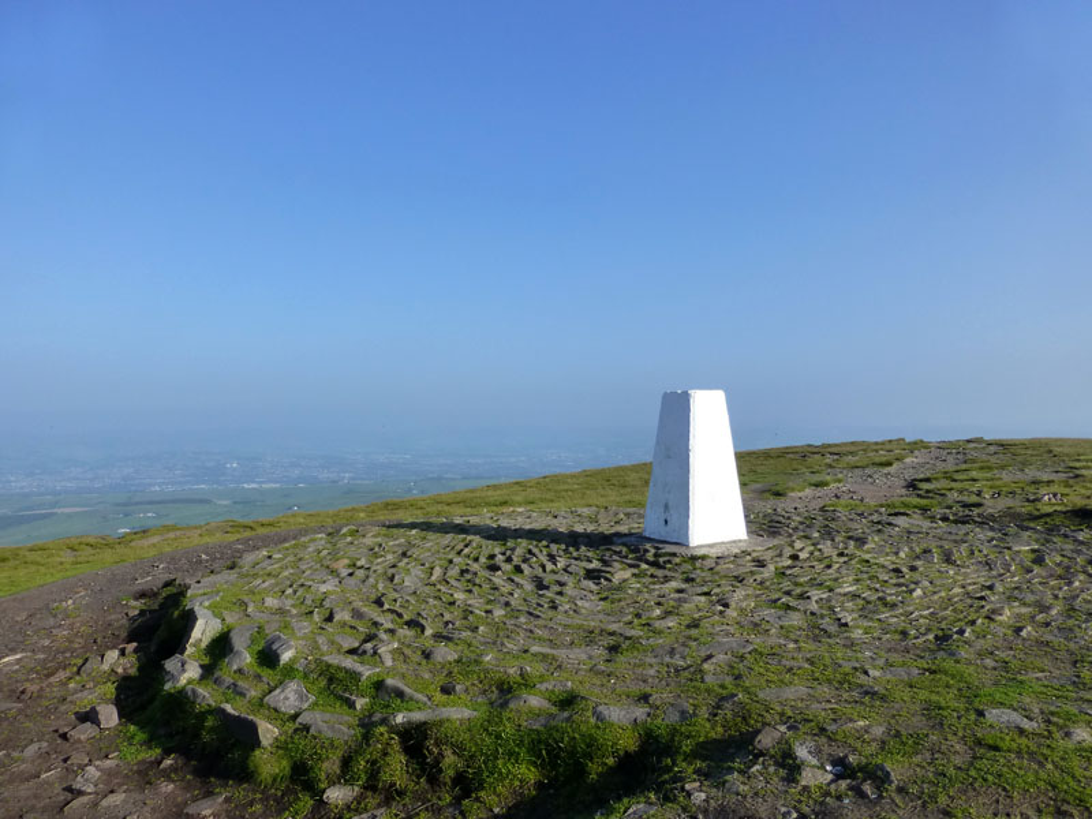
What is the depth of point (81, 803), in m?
6.867
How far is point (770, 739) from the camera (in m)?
6.043
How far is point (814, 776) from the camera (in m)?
5.398
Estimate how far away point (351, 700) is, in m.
7.773
